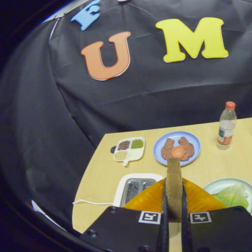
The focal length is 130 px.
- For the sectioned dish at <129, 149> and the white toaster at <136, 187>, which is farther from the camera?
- It would be the sectioned dish.
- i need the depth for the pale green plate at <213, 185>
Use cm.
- The depth is 27.7 cm.
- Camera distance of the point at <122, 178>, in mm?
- Close to 296 mm.
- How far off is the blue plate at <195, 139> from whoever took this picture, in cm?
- Close to 47.4 cm.
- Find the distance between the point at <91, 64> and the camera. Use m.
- 0.679 m from the camera.
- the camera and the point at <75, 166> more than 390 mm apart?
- Yes.
